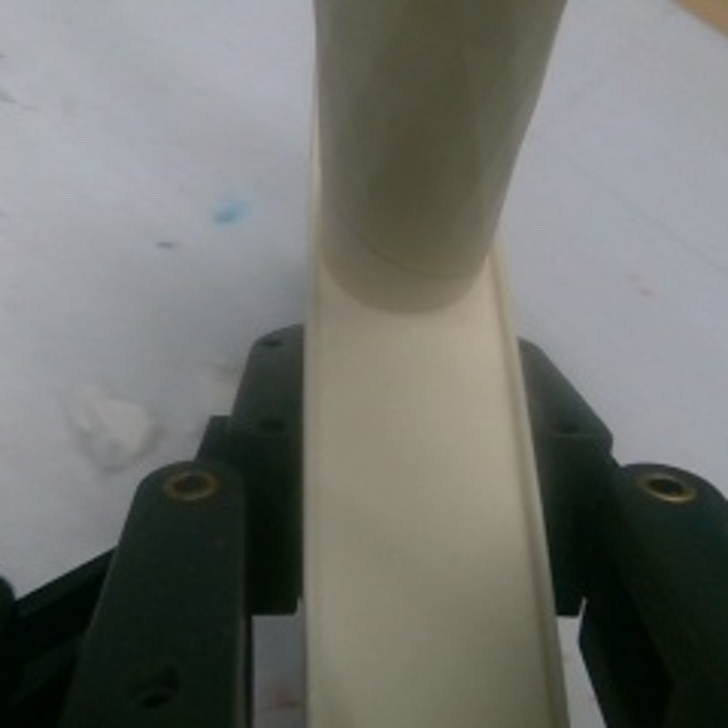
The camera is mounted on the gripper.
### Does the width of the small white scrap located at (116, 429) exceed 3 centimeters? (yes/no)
no

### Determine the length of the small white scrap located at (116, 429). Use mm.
~23 millimeters

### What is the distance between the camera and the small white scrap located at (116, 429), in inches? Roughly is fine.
~6 inches

